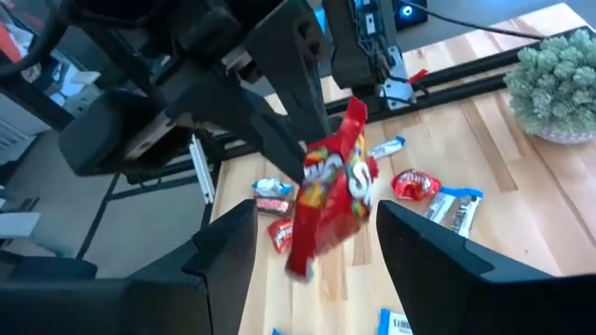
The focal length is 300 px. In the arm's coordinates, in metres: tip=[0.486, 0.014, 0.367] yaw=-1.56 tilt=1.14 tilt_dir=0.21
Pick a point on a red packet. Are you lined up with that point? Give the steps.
Red packet: at (340, 168)
Spot straight below the gripper: (326, 217)
Offset right in the image ≈ 0.009 m
Offset up in the image ≈ 0.013 m
Image right, in the arm's axes = (cos(yaw), sin(yaw)) = (cos(-1.56), sin(-1.56)) = (0.011, -1.000)
Image up, in the arm's axes = (-sin(yaw), cos(yaw)) = (1.000, 0.011)
Move = offset right × image right + offset up × image up = 0.009 × (0.011, -1.000) + 0.013 × (1.000, 0.011) = (0.013, -0.009) m
New position = tip + move = (0.486, 0.014) + (0.013, -0.009) = (0.499, 0.005) m
Length of the move = √(0.013² + (-0.009)²) = 0.016 m
Lined up (within 0.02 m)? 0.016 < 0.02, so yes
